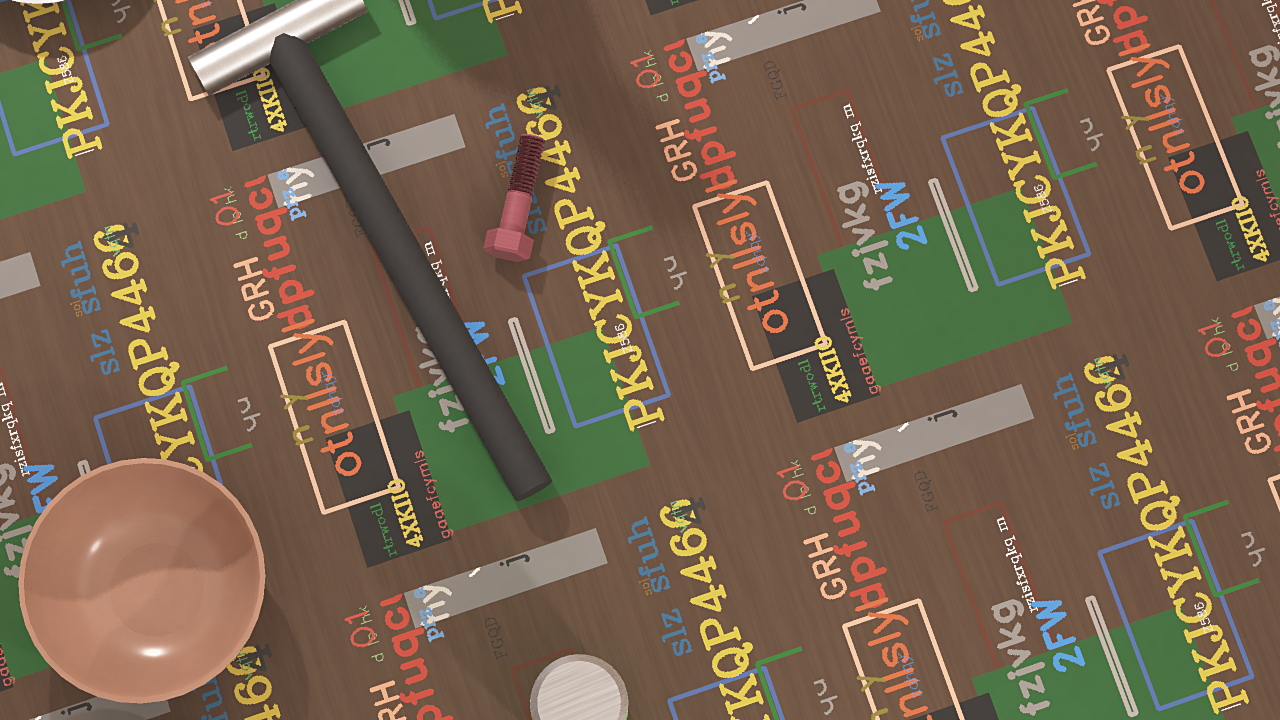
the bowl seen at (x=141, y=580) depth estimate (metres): 1.6
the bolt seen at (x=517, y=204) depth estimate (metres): 1.6
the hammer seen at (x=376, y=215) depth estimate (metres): 1.6
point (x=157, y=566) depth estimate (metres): 1.6
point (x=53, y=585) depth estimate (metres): 1.6
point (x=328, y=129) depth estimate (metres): 1.6
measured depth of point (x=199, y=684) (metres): 1.5
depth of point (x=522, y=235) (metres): 1.6
